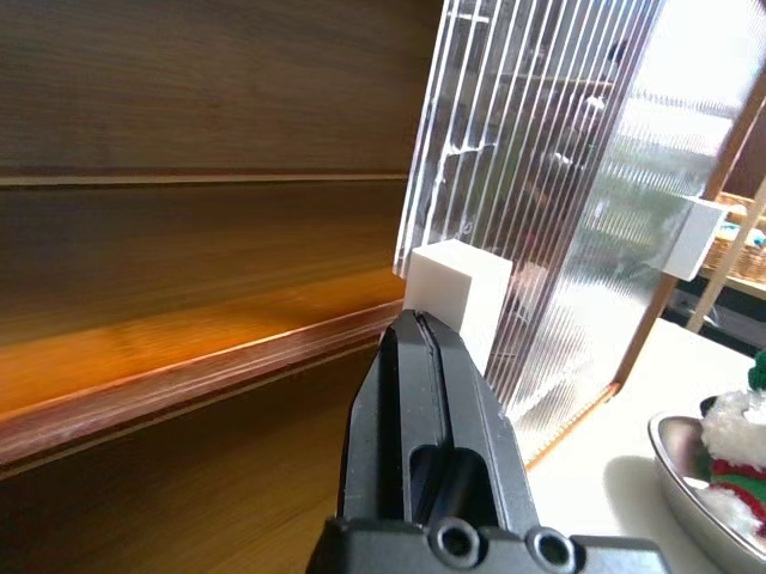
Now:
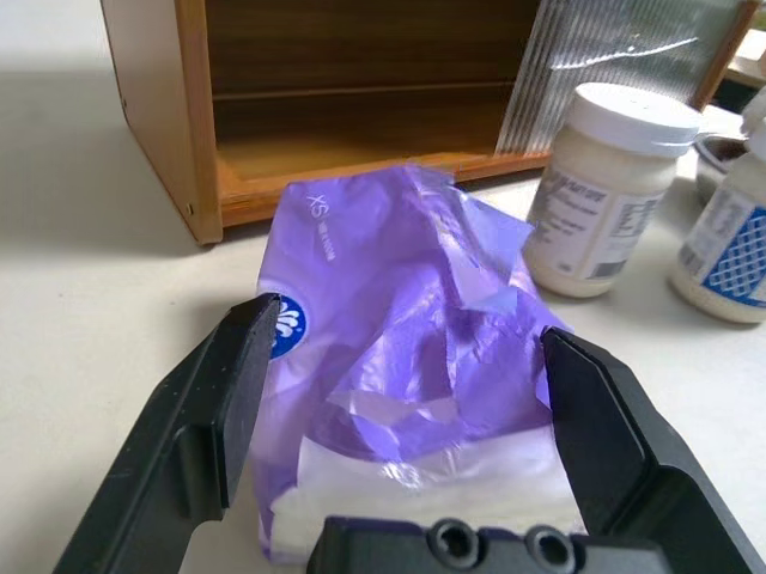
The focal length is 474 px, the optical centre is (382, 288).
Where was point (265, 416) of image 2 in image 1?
out of view
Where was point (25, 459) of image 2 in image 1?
out of view
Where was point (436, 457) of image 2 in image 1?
out of view
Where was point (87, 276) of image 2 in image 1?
out of view
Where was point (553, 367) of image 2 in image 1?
on the gripper
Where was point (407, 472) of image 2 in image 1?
out of view
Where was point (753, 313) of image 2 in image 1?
out of view
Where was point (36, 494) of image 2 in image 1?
out of view
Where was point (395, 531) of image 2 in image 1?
on the gripper
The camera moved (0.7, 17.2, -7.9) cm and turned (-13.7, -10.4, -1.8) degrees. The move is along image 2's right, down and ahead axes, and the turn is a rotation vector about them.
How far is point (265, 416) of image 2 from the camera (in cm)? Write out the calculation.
In image 1: out of view, so can't triangulate
Depth ≈ 10.7 cm
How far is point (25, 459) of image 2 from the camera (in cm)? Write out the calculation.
In image 1: out of view, so can't triangulate
Depth ≈ 13.8 cm
